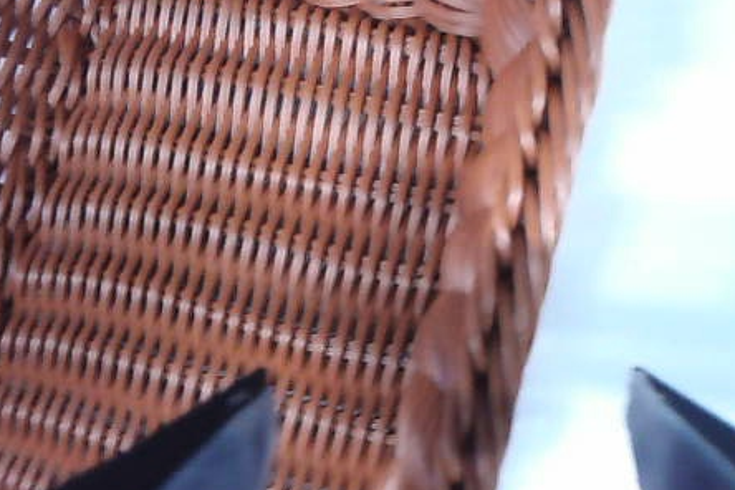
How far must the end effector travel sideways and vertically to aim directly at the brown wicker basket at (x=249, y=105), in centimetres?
6.1cm left, 3.0cm up
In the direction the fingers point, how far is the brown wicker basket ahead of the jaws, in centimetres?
11.8cm
